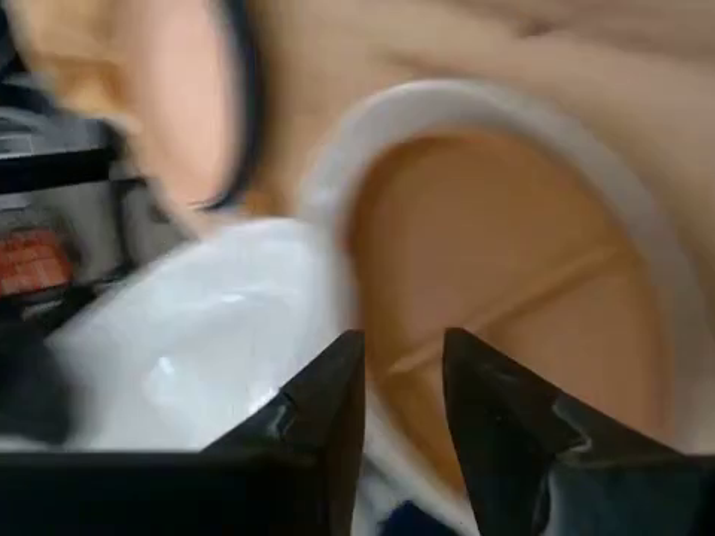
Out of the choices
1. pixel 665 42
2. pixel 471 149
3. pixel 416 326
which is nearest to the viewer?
pixel 665 42

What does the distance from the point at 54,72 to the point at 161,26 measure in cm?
16.3

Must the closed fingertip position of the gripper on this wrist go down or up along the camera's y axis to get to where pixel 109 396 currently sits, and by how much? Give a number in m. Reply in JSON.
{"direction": "down", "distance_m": 0.053}

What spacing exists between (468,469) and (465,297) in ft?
0.514

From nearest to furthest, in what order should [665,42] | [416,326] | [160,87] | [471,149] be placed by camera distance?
[665,42] → [471,149] → [416,326] → [160,87]

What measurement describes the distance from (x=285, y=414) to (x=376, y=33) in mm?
231

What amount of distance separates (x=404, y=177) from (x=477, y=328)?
85 mm

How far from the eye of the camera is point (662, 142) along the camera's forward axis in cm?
16.3

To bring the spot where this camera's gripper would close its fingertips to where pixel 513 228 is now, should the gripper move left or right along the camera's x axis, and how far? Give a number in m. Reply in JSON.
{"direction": "right", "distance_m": 0.056}

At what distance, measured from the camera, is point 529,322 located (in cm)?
21.7

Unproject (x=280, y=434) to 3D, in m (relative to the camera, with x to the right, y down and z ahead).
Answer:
(-0.010, 0.021, 0.061)

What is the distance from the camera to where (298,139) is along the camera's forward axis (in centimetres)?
32.4

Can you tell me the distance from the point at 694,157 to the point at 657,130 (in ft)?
0.049

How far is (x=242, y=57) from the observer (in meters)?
0.315

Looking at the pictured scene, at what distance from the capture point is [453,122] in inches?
8.54

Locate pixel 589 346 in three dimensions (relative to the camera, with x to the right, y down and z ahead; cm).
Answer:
(9.6, 3.2, 19.9)

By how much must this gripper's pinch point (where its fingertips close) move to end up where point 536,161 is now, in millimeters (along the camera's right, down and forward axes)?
(61, -61, 84)

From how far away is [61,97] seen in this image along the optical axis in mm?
493

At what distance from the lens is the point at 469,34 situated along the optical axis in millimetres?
207

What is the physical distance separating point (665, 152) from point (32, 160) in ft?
2.228

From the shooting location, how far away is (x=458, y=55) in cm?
21.5

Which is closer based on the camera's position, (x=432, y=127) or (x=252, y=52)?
(x=432, y=127)

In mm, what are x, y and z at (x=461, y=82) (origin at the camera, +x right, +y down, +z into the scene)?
(45, -82, 211)

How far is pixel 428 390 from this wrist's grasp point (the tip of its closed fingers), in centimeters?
17.9

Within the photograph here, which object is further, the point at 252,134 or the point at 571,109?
the point at 252,134

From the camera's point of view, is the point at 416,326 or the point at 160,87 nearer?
the point at 416,326

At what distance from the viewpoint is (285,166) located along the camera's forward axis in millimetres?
345
